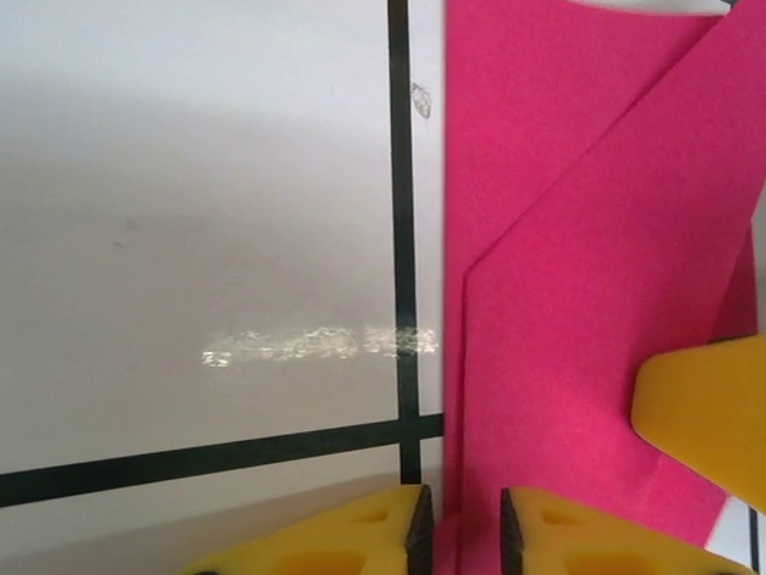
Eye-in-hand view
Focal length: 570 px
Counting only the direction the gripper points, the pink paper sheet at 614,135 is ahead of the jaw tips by 5.6 cm.
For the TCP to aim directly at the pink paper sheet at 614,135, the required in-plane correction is 3.2 cm to the right and 5.1 cm up.
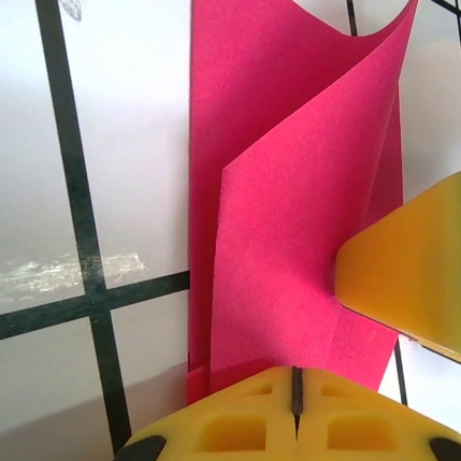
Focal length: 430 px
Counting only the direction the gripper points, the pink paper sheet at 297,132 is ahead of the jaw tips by 3.7 cm.
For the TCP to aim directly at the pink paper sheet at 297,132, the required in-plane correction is 0.0 cm to the left and 4.8 cm up.
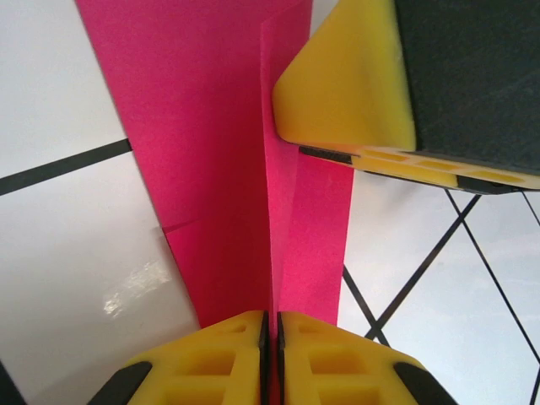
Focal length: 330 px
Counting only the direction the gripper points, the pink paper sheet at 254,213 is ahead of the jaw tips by 3.1 cm.
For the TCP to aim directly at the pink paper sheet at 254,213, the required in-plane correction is 0.6 cm to the left and 2.0 cm up.
